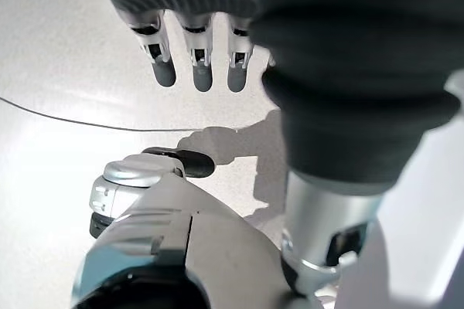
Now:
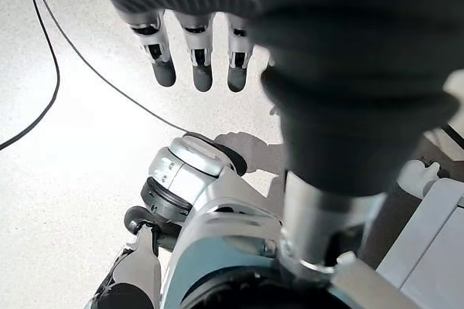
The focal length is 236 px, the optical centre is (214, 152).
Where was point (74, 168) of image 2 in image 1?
[48, 228]
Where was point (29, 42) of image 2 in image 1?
out of view
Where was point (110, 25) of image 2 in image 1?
[27, 77]
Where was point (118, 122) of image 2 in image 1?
[73, 167]
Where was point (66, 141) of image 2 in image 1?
[30, 205]
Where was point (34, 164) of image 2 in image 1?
[7, 238]
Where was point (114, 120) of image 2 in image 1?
[68, 167]
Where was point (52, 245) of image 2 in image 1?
[56, 308]
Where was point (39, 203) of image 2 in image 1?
[27, 274]
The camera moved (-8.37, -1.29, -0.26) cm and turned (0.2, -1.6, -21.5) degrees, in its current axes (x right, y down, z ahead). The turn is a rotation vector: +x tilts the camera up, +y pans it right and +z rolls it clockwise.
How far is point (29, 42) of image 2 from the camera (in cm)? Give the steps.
In image 1: out of view, so can't triangulate
Depth ≈ 59.7 cm
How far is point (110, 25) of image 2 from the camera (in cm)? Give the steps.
In image 1: (27, 77)
Lens distortion: small
Corrected for the turn = (27, 77) rotated by (-0.2, 1.6, 21.5) degrees = (77, 19)
Disparity in x = 77 − 110 = -33 px
Pixels from centre = 77 − 214 = -137 px
Depth = (focal length × move right − pixels from centre × move ahead) / disparity = (236 × (-8.37) − (-137) × (-0.26)) / (-33) = (-1975.32 − 35.62) / (-33) = -2010.94 / (-33) = 60.9 cm
